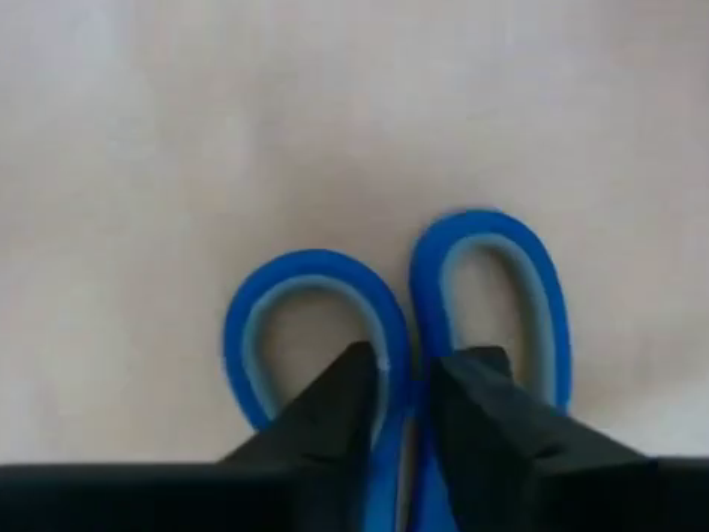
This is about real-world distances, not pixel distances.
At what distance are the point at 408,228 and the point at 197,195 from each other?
4.3 cm

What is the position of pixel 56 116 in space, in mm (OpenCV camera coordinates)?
(-60, -30, 96)

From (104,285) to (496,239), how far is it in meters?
0.082

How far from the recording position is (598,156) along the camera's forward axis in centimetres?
9.7

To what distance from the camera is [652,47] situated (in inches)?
3.71

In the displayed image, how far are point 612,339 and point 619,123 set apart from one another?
4.4 centimetres

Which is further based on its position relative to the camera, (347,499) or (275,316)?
(275,316)

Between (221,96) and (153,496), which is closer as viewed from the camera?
(153,496)

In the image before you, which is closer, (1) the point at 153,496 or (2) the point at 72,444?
(1) the point at 153,496

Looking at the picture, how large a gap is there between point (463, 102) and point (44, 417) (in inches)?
4.39

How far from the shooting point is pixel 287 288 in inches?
3.93

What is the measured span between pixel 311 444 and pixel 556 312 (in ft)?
0.208

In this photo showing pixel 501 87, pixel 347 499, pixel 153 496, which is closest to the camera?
pixel 153 496

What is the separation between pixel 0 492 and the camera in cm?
3.4

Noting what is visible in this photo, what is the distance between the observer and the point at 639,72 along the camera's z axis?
9.5 cm

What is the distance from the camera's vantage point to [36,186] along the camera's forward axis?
9.8 centimetres

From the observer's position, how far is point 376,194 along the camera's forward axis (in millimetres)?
98

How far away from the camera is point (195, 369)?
103mm

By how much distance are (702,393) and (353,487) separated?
0.277 ft

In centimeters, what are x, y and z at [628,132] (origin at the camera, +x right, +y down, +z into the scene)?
(5.4, -2.7, 9.7)

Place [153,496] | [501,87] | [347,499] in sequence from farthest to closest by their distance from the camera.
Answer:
[501,87] → [347,499] → [153,496]

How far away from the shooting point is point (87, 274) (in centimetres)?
10.0

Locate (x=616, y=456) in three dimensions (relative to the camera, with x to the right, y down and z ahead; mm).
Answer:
(31, 22, 56)
